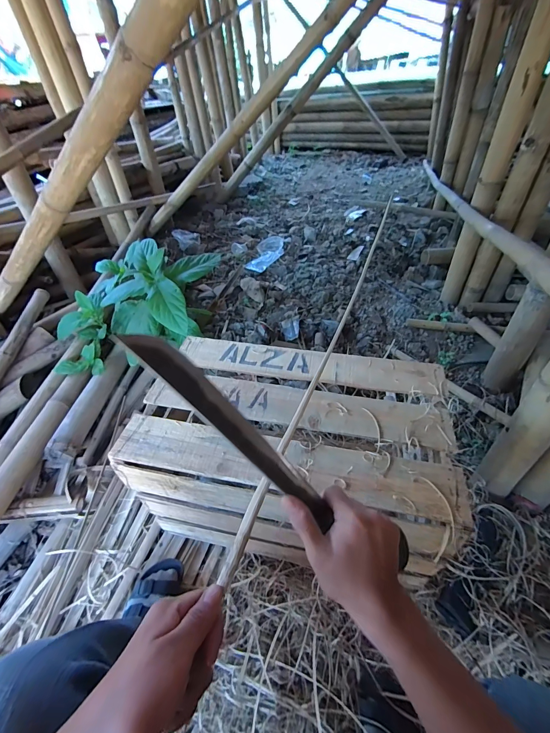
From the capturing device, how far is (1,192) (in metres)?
1.758

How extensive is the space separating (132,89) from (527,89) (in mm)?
1173

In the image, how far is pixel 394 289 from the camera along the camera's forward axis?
1573 millimetres

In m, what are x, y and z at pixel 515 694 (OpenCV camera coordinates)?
(0.222, 0.304, 0.293)

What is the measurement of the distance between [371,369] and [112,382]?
0.844m

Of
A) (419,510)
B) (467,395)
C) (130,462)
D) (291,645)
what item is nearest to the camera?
(419,510)

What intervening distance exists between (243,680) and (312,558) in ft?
1.602

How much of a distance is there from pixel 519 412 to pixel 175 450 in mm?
705

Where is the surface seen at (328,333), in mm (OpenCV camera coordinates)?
(233, -144, 1369)

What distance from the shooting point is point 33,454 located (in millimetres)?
858

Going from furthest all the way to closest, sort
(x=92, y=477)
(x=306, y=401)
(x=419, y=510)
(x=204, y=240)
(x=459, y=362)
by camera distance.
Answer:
(x=204, y=240), (x=459, y=362), (x=92, y=477), (x=419, y=510), (x=306, y=401)

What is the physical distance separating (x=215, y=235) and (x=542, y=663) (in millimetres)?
2181

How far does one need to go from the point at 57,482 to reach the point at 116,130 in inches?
33.36

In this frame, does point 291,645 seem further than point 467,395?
No

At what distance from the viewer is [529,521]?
73.3 centimetres

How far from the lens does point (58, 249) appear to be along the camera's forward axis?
1.400 meters

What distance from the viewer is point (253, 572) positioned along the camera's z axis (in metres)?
0.732

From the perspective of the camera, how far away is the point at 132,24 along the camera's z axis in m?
0.453

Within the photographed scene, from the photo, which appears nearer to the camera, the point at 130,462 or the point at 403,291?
the point at 130,462

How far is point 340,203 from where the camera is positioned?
2.476m

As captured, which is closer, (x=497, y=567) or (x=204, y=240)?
(x=497, y=567)

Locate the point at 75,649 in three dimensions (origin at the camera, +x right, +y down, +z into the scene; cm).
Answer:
(-21.3, 30.2, 33.8)

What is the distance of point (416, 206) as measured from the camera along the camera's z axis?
2.247 meters
